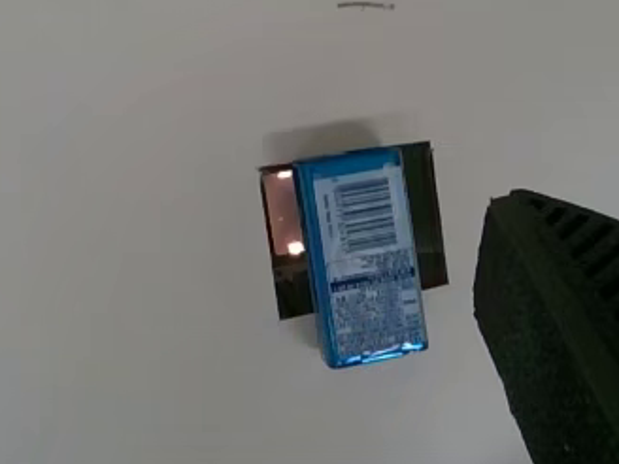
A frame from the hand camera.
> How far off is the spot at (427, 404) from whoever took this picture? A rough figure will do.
About 31 cm
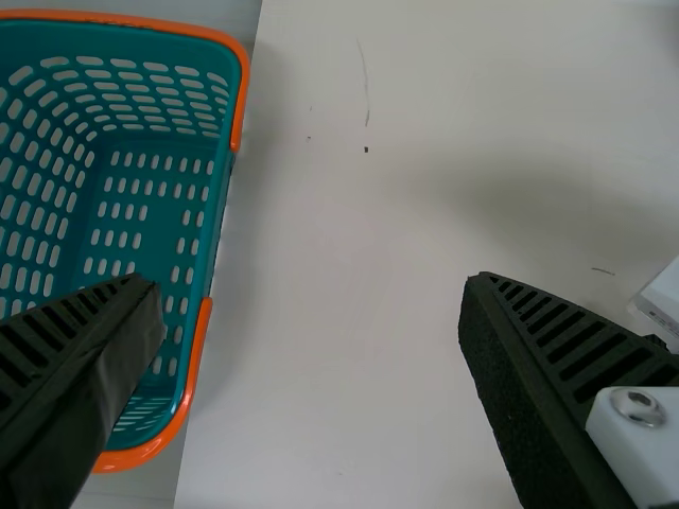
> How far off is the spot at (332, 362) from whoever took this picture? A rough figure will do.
About 37 cm
